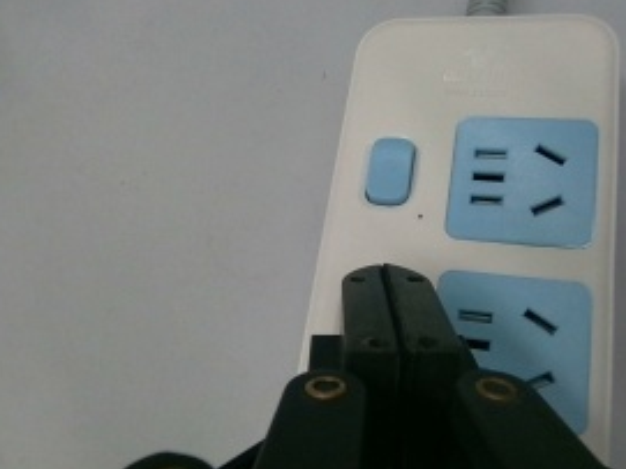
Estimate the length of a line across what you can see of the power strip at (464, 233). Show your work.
Actual size: about 6.9 cm
Edges: (325, 230), (614, 238)
Size in the image = sqrt((614 - 325)^2 + (238 - 230)^2) = 289 px
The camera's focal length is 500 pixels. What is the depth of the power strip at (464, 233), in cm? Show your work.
Depth = focal length * actual size / size in the image = 500 * 6.9 / 289 = 11.9 cm
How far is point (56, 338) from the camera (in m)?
0.176
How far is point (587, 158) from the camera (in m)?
0.121
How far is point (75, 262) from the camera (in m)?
0.184
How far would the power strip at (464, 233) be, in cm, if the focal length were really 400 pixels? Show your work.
Depth = focal length * actual size / size in the image = 400 * 6.9 / 289 = 9.6 cm
